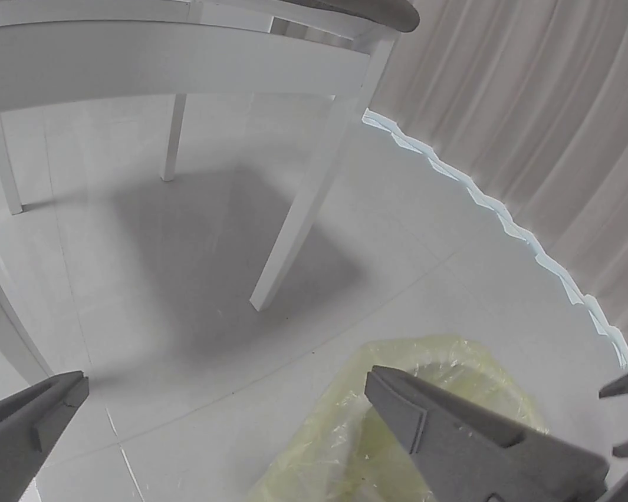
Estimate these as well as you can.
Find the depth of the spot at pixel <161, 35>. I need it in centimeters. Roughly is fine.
11 cm

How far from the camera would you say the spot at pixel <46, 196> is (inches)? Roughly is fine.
17 in

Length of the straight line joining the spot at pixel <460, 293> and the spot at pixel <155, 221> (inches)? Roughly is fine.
28 in

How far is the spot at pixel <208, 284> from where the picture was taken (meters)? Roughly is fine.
0.48 m

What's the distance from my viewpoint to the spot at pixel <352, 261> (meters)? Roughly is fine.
0.68 m

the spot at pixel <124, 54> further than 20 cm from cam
no

